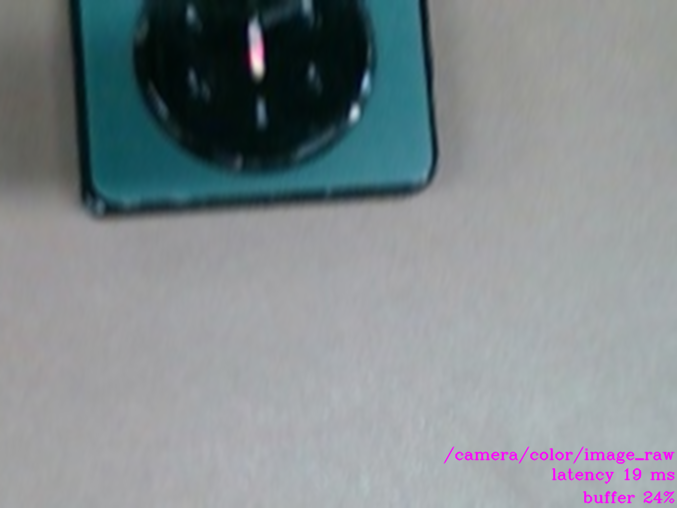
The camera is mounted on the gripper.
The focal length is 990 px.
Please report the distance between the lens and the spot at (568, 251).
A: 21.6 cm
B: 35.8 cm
A
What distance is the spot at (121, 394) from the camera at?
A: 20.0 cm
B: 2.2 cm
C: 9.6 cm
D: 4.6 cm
A
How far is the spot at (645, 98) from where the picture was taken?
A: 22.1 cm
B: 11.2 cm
A
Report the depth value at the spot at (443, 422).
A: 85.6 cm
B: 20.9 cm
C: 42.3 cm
B
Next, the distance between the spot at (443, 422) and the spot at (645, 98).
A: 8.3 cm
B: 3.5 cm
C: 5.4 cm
A
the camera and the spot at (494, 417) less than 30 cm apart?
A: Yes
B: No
A
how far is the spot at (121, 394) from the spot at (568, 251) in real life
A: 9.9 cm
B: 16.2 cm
A
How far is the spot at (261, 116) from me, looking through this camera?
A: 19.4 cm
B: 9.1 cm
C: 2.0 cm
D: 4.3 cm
A
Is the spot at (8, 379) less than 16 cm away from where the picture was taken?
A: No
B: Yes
A
